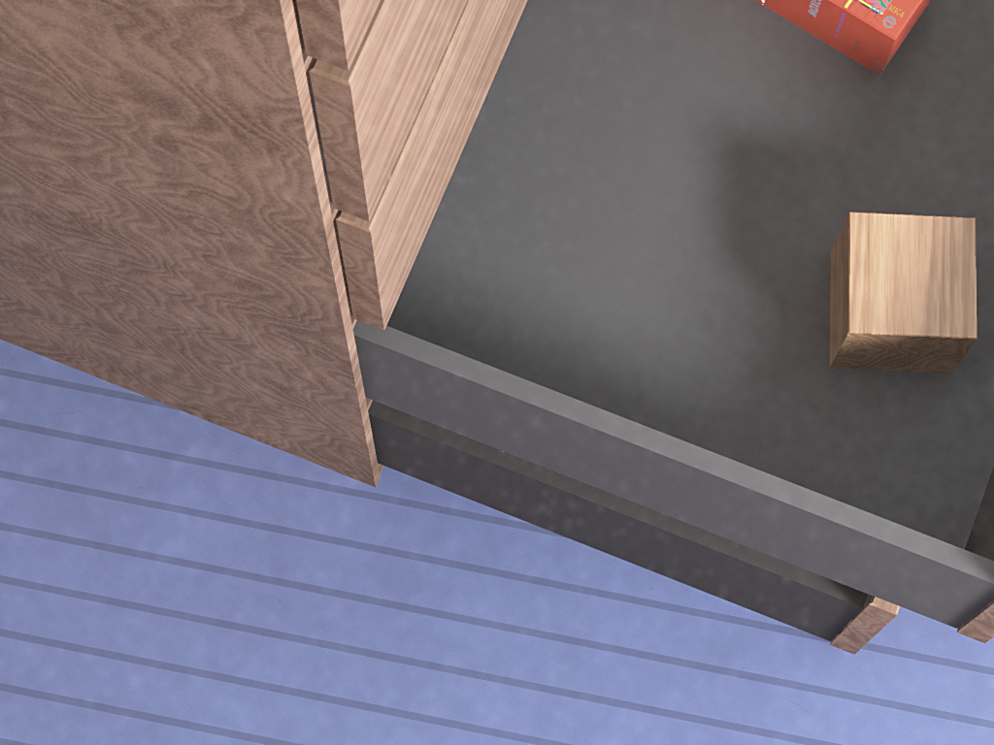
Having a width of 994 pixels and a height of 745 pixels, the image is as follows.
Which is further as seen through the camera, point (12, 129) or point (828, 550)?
point (828, 550)

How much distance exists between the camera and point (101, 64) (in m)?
0.635

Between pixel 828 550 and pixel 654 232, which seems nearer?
pixel 828 550

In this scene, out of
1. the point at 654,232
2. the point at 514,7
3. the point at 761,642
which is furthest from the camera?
the point at 761,642

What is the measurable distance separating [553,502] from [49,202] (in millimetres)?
283

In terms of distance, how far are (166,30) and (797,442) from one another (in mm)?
414

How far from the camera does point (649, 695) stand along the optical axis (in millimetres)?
1023

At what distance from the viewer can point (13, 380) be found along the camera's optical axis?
1.061 metres

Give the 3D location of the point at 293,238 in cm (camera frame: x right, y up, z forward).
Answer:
(-6.5, 4.3, 72.1)

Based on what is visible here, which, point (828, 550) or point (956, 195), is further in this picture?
point (956, 195)

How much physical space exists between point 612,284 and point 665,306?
2.4 cm

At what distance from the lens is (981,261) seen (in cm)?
94.8

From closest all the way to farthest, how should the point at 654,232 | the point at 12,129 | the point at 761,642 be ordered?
the point at 12,129 < the point at 654,232 < the point at 761,642

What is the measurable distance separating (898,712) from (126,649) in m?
0.353

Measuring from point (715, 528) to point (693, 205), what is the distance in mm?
142

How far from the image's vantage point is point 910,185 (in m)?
0.957

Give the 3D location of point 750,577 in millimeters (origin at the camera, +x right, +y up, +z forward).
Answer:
(109, -88, 967)

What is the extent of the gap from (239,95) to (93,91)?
0.067 metres

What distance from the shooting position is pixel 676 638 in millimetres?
1030

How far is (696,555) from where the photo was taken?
3.174ft

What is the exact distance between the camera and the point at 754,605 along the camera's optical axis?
1017mm

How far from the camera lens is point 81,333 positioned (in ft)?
3.224

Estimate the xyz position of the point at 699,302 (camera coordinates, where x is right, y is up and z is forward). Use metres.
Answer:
(0.085, 0.029, 0.942)
